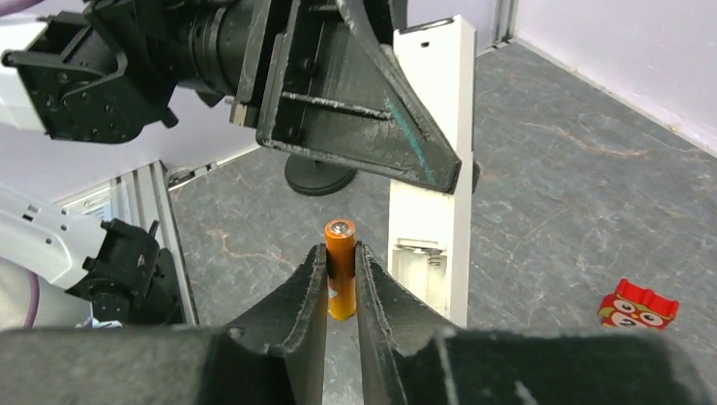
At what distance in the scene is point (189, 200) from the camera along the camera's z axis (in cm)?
65.6

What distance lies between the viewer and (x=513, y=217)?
55.2 centimetres

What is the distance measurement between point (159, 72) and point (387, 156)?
16.6 centimetres

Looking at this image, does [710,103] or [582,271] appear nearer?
[582,271]

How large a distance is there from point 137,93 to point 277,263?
34.6 centimetres

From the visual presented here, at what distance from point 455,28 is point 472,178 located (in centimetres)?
6.0

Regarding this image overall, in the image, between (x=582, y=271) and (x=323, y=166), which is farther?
(x=323, y=166)

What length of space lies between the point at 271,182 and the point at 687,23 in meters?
0.616

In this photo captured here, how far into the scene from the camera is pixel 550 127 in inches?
25.76

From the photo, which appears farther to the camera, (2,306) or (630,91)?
(630,91)

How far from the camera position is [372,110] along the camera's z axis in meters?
0.172

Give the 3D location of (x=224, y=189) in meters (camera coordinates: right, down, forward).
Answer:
(-0.215, -0.020, 0.660)

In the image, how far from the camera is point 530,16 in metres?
0.803

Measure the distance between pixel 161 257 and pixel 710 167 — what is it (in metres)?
0.753

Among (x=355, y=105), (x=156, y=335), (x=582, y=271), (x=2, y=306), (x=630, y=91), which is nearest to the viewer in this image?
(x=156, y=335)

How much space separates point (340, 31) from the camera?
0.182 metres

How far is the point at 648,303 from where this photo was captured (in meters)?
0.390

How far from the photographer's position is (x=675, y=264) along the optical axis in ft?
1.585

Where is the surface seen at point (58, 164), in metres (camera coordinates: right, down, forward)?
(-0.484, -0.061, 0.653)

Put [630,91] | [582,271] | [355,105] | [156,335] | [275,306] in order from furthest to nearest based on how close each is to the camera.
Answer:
1. [630,91]
2. [582,271]
3. [355,105]
4. [275,306]
5. [156,335]

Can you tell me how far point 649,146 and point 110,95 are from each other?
666 mm

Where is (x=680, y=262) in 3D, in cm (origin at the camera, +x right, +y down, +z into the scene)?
(36.6, 6.8, 48.3)

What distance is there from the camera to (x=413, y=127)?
0.539 feet
